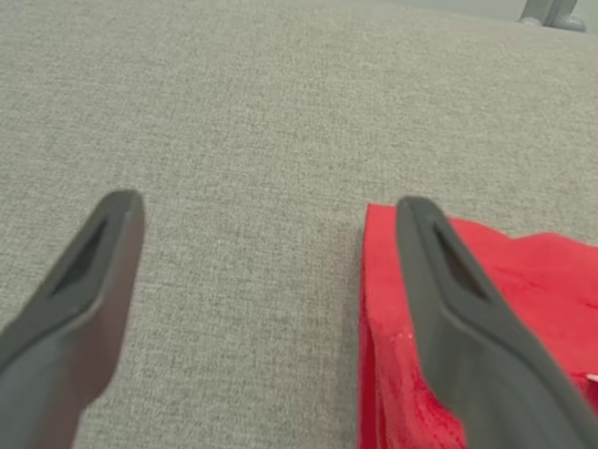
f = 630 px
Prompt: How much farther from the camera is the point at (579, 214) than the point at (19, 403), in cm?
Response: 20.5 cm

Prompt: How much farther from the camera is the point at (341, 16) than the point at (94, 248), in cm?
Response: 30.9 cm

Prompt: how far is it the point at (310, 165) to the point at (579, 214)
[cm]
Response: 11.4 cm

